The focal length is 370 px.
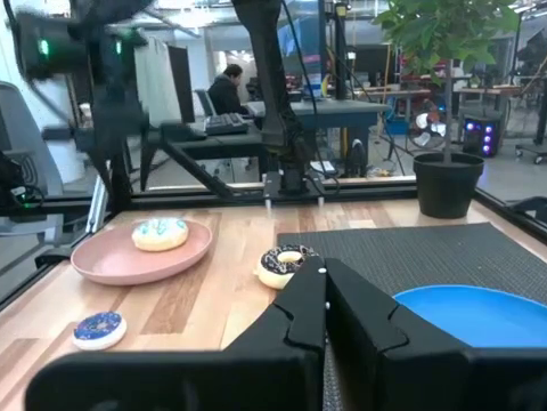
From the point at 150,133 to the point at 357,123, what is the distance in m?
0.984

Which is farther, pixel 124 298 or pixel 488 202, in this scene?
pixel 488 202

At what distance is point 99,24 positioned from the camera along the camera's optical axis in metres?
0.458

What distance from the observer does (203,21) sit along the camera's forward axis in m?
3.579

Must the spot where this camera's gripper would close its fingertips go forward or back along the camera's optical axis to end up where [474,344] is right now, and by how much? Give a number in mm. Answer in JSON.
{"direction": "forward", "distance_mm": 220}

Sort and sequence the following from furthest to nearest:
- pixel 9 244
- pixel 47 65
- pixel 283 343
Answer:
pixel 9 244, pixel 47 65, pixel 283 343

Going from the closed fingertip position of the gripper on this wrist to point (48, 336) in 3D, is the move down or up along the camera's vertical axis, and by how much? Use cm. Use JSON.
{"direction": "down", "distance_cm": 11.8}

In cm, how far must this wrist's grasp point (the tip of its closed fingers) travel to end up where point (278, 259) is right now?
36.9

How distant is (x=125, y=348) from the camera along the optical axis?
36.9cm

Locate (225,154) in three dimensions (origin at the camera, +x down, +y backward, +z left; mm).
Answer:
(-151, -1119, 143)

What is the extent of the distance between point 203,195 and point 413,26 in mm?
508

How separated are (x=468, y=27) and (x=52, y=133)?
624 mm

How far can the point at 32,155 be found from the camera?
4.518 feet

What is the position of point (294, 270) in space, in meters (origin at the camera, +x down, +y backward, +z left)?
(0.078, -0.449, -0.026)

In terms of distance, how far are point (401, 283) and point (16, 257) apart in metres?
2.407

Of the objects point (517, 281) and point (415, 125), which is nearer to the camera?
point (517, 281)

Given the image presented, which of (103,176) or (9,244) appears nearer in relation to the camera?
(103,176)

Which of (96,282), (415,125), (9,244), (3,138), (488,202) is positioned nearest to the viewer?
(96,282)

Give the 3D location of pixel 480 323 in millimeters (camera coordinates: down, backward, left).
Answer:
(116, -355, -204)

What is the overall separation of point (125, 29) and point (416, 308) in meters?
0.483

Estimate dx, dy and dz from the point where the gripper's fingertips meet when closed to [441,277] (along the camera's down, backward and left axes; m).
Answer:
(0.071, -0.345, -0.195)

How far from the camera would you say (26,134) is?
1.355m

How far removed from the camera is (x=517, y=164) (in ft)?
11.612

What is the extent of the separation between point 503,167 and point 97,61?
12.916 ft

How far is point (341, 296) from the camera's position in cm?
8.1

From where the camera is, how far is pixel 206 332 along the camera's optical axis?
384 millimetres

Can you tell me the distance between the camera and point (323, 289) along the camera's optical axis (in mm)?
82
